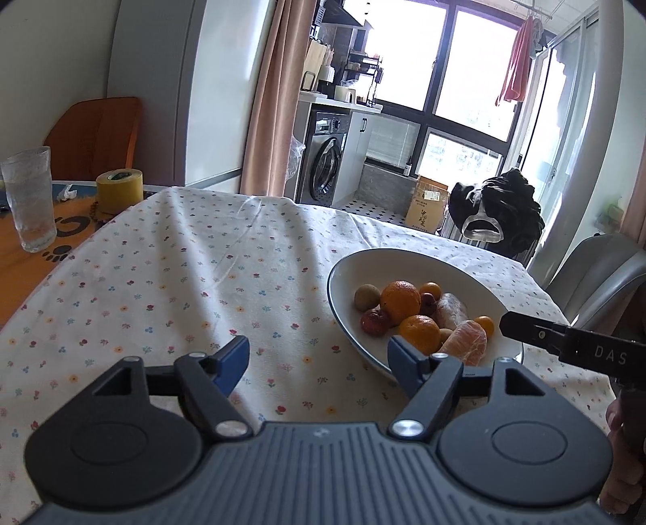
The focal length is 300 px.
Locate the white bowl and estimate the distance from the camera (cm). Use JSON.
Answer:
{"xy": [445, 277], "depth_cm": 33.7}

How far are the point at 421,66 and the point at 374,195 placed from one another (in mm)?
1382

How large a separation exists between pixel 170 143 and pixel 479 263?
92.2 cm

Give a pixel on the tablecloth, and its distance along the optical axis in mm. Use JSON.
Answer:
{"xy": [181, 263], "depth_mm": 290}

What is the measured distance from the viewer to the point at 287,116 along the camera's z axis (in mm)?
1148

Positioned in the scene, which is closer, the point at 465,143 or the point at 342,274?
the point at 342,274

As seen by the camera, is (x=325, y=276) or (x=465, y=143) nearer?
(x=325, y=276)

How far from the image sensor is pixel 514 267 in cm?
49.3

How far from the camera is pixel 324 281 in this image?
319 mm

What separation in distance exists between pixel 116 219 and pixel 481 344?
44.1 centimetres

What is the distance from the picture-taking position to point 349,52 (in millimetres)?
2273

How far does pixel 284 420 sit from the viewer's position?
0.609 feet

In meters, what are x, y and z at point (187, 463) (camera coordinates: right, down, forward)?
(-0.026, 0.038, 0.045)

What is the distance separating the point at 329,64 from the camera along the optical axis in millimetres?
2186

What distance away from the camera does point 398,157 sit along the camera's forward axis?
2678mm

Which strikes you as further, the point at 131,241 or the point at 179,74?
the point at 179,74

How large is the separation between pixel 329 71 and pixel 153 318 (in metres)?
2.178

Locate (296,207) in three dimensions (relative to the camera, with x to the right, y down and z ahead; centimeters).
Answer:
(-3.5, -9.7, 46.7)

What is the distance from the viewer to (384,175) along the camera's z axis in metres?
2.682
